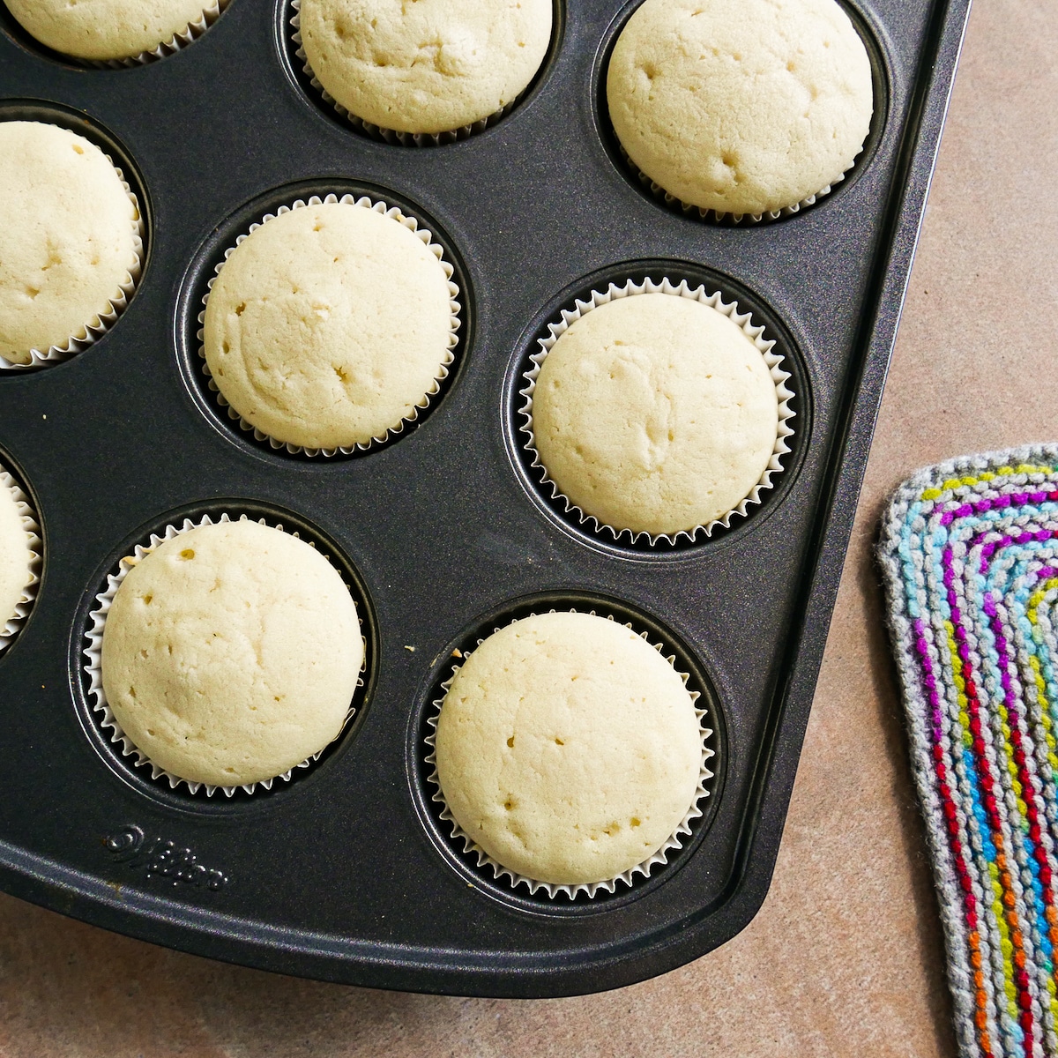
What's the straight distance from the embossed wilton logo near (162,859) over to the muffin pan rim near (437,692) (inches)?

Approximately 2.9 inches

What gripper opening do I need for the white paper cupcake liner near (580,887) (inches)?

Approximately 2.7 inches

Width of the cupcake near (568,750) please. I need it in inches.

Approximately 2.6 inches

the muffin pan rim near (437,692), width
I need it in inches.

Approximately 3.0 inches

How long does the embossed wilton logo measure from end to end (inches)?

Approximately 1.2 inches

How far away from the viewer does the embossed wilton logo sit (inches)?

Approximately 12.0 inches

